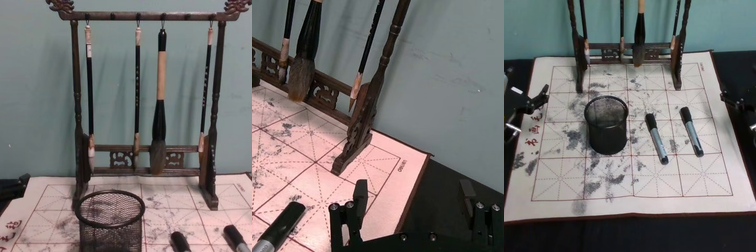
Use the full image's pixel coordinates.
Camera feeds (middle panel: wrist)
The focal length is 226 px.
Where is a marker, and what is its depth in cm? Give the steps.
Location: (279, 229)
Edges: (271, 224), (287, 236)
Size in pixels = sqrt((287 - 271)^2 + (236 - 224)^2) = 20 px
True size ≈ 1.9 cm
Depth = focal length * true size / size in pixels = 226 * 1.9 / 20 = 21.5 cm
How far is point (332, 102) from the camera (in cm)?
33.3
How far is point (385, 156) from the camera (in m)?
0.378
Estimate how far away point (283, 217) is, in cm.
21.9
